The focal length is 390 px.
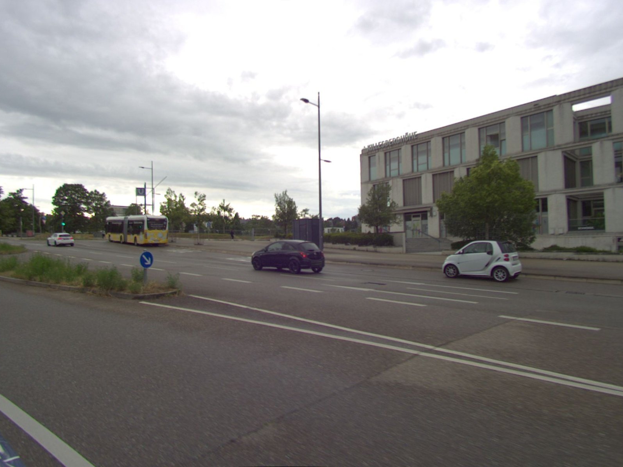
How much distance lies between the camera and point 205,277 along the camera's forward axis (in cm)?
1461

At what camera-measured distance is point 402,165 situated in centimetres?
4980

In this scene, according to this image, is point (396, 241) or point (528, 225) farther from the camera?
point (396, 241)

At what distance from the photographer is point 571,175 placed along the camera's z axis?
4022cm

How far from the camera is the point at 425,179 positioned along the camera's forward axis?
47132 mm

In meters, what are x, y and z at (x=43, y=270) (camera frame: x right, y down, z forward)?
(-8.42, 1.12, 11.73)

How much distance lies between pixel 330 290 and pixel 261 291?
216 centimetres

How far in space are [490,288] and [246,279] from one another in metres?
8.51

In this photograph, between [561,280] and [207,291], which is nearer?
[207,291]

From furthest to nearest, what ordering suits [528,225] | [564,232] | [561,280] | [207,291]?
[564,232]
[528,225]
[561,280]
[207,291]

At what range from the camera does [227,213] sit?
221ft

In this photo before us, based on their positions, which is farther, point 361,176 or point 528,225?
point 361,176

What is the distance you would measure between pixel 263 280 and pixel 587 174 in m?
42.1

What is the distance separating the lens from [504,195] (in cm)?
1810

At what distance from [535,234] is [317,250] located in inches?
692

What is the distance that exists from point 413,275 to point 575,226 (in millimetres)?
26137

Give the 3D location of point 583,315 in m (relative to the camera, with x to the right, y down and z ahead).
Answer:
(5.52, 1.63, 8.30)

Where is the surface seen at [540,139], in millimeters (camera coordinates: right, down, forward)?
(21645, -8632, 38231)

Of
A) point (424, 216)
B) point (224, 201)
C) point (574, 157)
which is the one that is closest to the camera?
point (574, 157)

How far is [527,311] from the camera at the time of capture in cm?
869

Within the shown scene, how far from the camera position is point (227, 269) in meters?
19.9

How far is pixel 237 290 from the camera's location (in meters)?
10.8

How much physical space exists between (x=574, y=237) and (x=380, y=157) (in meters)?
24.1
